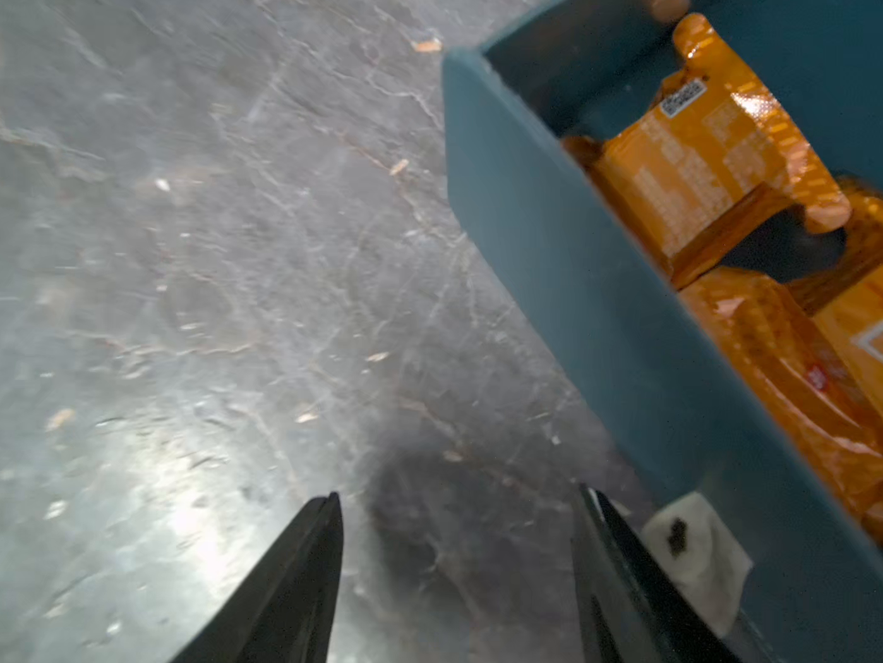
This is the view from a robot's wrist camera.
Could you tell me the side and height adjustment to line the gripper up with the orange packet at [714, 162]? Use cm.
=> Right 7 centimeters, then up 7 centimeters
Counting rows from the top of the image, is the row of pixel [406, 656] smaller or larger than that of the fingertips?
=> Larger
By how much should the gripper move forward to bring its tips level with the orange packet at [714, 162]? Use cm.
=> Around 5 centimeters
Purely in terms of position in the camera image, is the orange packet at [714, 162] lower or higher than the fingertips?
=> Higher
